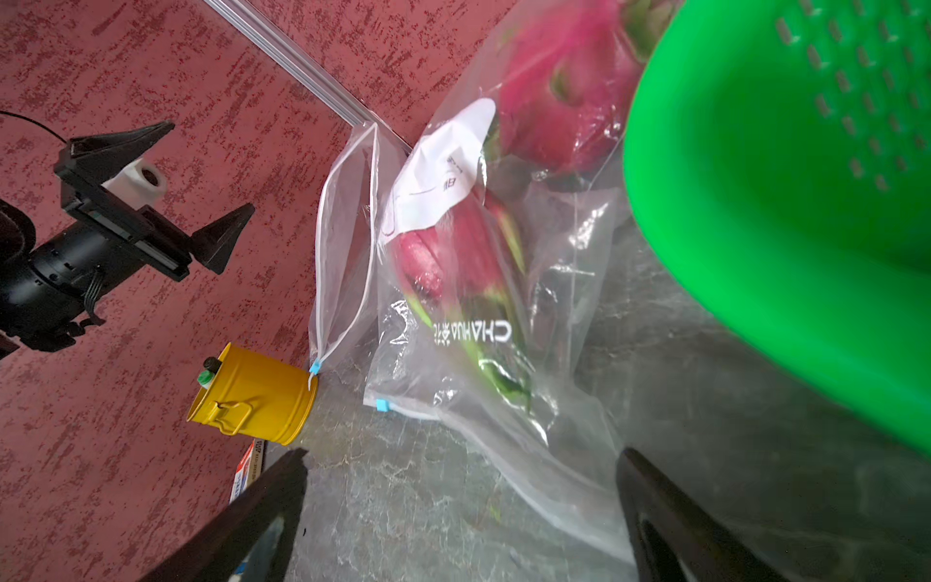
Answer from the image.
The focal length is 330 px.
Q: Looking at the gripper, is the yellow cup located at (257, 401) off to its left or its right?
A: left
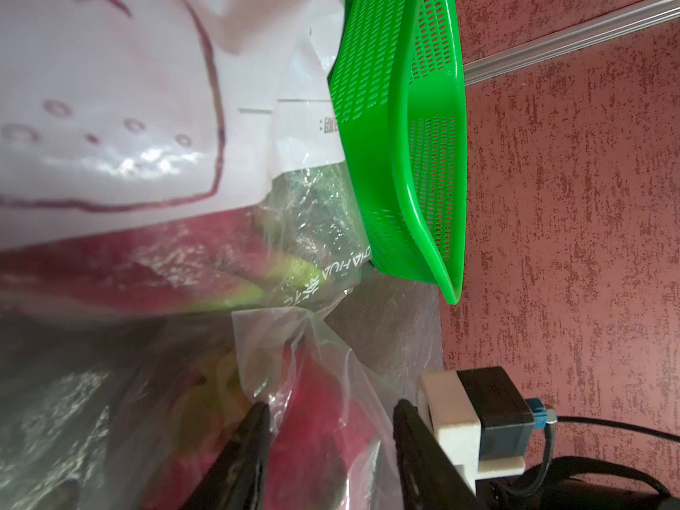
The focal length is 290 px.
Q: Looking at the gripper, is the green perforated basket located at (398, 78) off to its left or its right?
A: right
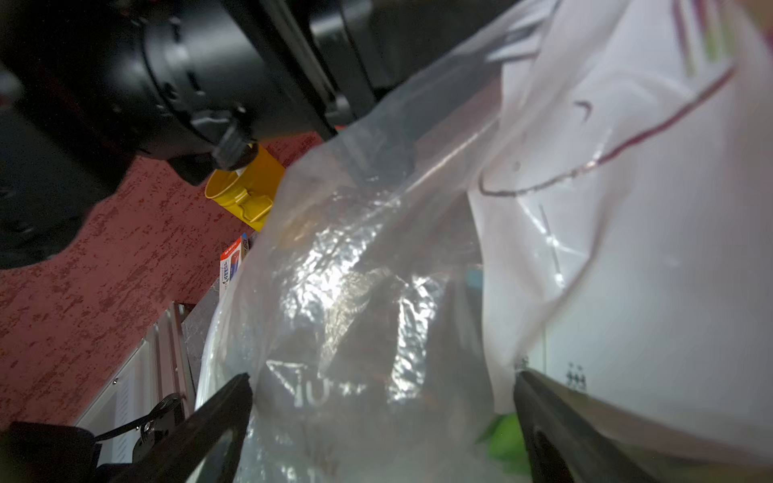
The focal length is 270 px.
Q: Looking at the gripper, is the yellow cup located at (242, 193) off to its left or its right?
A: left
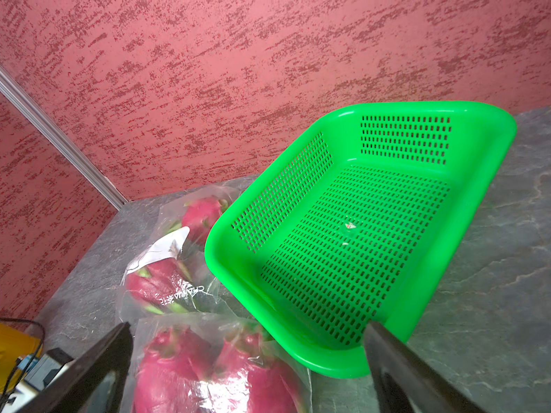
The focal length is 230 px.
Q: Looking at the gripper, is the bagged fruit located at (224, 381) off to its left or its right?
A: left
